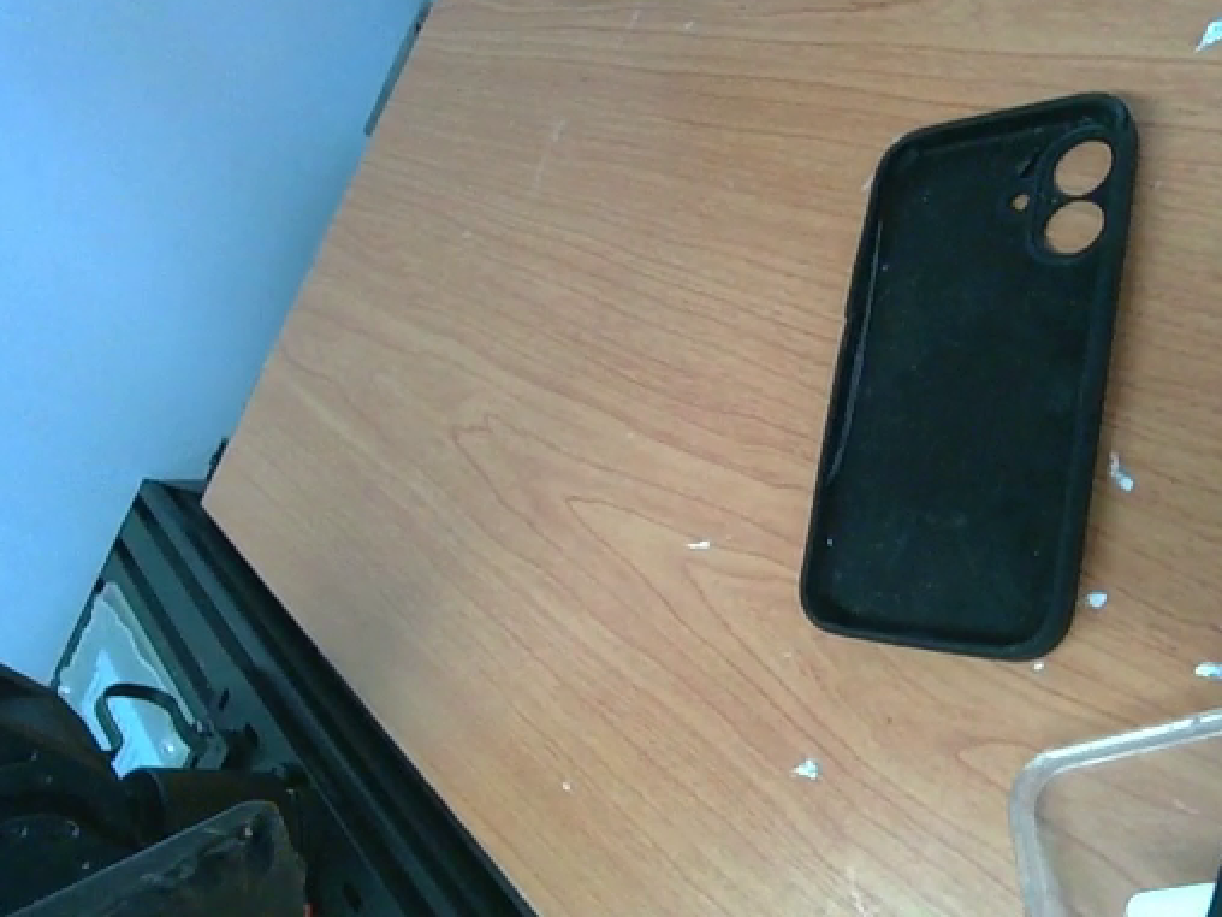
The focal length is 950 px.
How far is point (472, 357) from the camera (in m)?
0.404
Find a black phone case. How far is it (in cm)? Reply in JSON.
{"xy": [973, 362], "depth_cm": 25.8}
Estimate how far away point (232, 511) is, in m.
0.504
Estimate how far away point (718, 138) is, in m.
0.345
